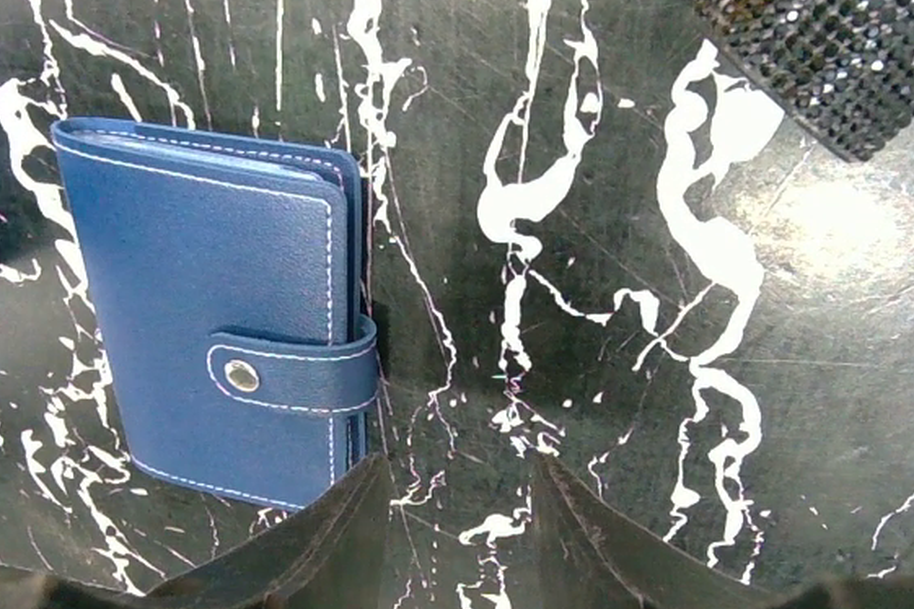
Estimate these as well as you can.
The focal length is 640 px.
Is the shortest distance from the strap @ (325,380) to the gripper's pointing ray at most 5 cm?
[A] No
[B] Yes

[B]

Does the card holder @ (220,240) have to shift right or left so it's in the horizontal middle of the photo?
[A] left
[B] right

[B]

With respect to the card holder @ (220,240), does the small shiny metal stud @ (241,375) appear down or up in the frame?
[A] down
[B] up

[A]

